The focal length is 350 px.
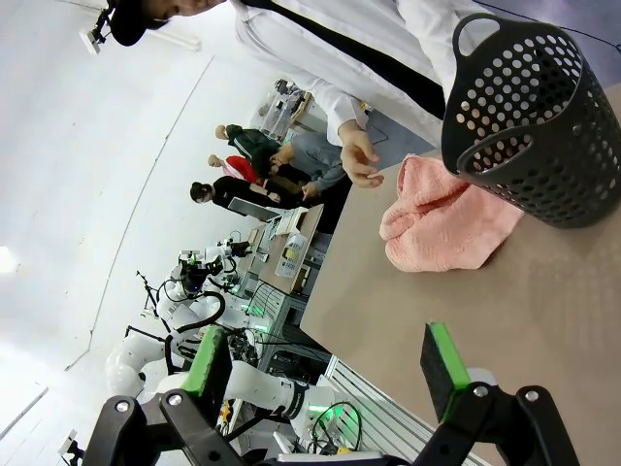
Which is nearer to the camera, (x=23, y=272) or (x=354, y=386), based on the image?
(x=354, y=386)

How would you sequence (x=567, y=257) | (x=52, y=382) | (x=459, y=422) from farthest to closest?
(x=52, y=382) → (x=567, y=257) → (x=459, y=422)

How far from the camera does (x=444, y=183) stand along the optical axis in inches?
26.93

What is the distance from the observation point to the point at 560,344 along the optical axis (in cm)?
36.0

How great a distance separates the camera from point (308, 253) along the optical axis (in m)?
2.195

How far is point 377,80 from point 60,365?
4382 mm

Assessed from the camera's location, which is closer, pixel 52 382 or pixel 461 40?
pixel 461 40

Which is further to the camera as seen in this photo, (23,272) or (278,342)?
(23,272)

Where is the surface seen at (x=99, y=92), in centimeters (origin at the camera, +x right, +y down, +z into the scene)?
(-239.0, -164.0, 320.4)

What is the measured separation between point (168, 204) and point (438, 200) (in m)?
3.430

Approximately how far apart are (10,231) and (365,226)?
3.995 meters

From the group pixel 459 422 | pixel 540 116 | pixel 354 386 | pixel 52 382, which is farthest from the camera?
pixel 52 382

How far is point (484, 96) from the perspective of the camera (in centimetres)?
45.5

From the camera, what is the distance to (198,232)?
3741mm

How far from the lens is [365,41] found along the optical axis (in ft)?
1.965

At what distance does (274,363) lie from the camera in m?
2.355

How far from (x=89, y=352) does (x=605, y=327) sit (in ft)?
14.273

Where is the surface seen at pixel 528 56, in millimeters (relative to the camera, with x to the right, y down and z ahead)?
(308, -259, 385)

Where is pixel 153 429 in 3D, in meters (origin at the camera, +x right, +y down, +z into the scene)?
(-0.048, 0.058, 0.088)

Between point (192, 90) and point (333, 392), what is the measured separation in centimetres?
364.8

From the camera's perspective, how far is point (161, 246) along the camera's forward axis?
3604mm

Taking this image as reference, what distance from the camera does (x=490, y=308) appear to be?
50.7 cm

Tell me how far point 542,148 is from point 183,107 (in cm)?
396.8
